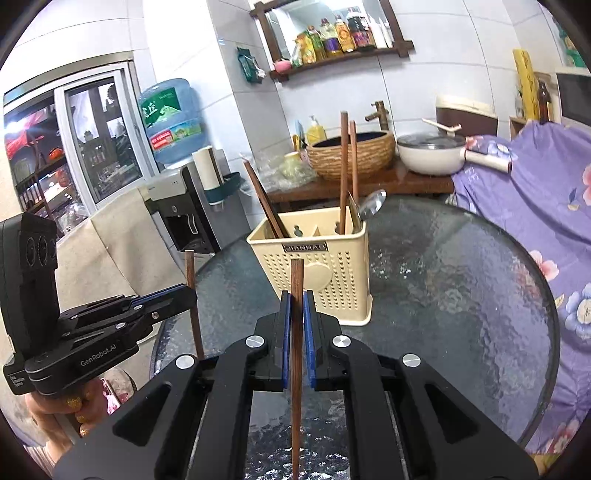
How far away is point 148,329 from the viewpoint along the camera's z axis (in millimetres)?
116

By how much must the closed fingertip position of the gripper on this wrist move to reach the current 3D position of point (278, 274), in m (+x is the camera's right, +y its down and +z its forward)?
(-0.023, 0.011, 0.166)

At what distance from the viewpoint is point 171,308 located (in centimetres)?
14.1

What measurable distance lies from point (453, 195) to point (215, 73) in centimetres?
109.4

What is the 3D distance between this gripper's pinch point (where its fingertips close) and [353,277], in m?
0.147

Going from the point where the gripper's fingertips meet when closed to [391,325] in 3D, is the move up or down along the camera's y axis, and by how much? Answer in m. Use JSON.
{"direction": "down", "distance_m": 0.089}

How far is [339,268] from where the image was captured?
0.257 meters

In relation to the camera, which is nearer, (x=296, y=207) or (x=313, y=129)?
(x=296, y=207)

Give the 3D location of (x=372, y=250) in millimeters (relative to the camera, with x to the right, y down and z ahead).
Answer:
(159, 25, 452)

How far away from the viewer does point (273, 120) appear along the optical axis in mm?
1096

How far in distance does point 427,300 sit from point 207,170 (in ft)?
2.777

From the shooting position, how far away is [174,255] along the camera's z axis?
1.121m

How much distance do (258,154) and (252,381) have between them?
104.0 cm

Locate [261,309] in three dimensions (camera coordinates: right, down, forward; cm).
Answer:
(-6.0, 12.9, 39.1)

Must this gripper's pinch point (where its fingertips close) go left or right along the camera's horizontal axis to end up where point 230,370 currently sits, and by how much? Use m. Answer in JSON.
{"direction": "left", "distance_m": 0.022}

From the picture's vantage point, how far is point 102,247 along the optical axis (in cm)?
74.8

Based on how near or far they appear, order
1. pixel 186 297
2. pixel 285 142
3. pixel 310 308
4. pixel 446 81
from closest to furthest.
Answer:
pixel 310 308 → pixel 186 297 → pixel 446 81 → pixel 285 142

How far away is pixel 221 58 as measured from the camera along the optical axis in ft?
2.383

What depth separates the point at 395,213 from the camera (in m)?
0.555

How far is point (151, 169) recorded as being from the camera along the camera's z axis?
1.001 meters

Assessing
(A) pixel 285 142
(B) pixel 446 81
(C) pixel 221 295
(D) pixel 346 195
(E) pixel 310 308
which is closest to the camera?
(E) pixel 310 308

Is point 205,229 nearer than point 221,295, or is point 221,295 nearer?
point 221,295

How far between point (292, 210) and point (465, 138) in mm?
813

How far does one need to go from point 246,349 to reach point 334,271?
0.199 meters

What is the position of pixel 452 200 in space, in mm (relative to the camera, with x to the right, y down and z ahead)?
(546, -129, 644)

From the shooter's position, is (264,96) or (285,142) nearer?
(264,96)

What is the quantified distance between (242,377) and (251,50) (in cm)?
134.0
